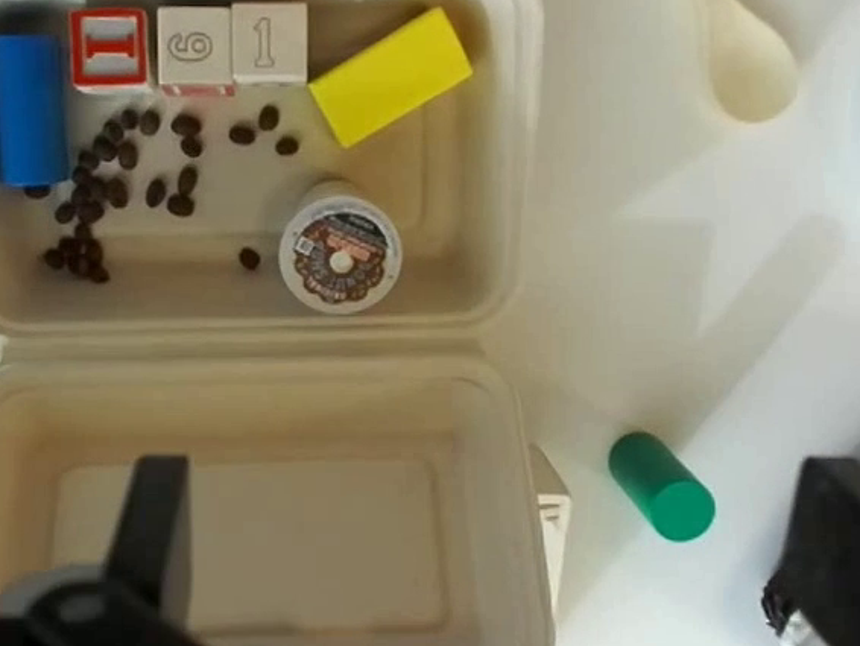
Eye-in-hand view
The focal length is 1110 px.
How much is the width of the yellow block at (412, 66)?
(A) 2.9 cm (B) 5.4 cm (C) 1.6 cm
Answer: (A) 2.9 cm
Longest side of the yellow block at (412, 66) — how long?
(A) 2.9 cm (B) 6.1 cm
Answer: (B) 6.1 cm
